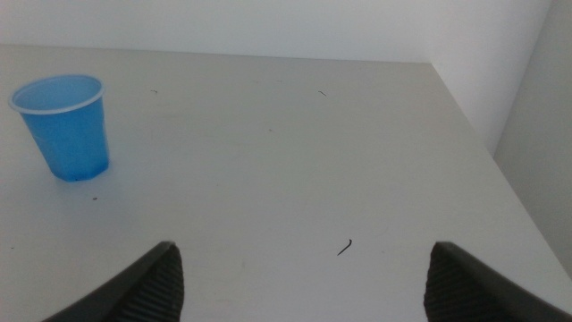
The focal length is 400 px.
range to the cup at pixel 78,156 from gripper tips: 30.3 cm
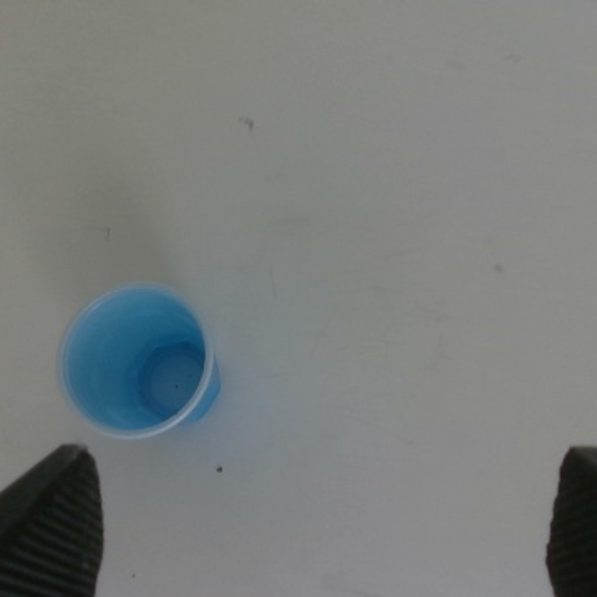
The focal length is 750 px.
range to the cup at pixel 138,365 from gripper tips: 30.0 cm
